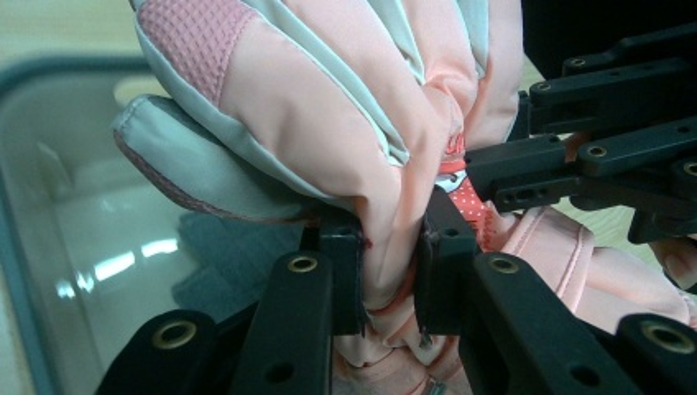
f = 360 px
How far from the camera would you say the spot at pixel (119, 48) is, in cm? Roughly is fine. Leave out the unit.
28
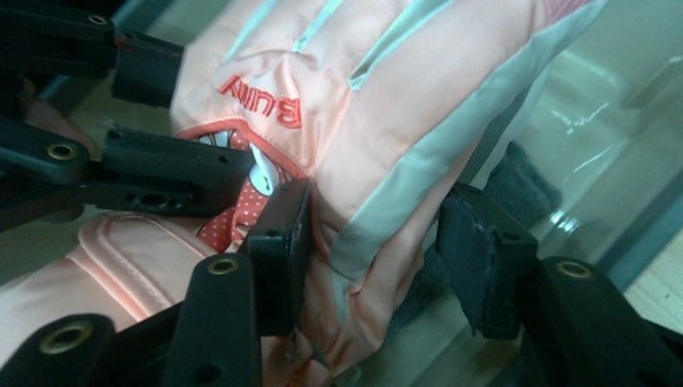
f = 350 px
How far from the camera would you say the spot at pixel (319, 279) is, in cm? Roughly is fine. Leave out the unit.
9
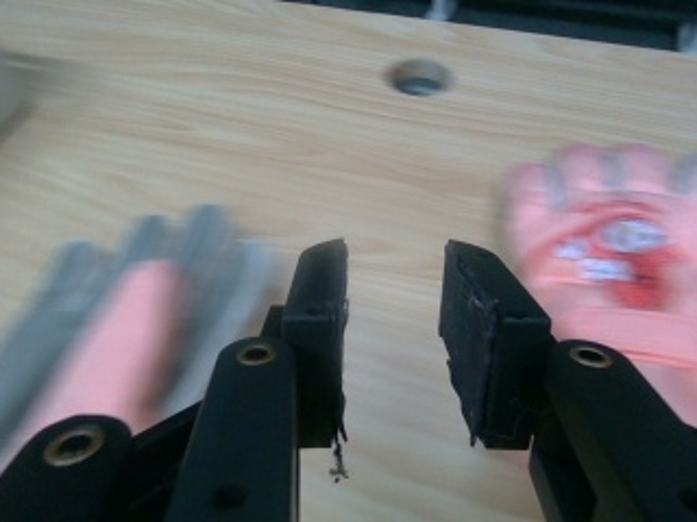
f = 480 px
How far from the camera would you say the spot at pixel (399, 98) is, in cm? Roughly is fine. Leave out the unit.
35
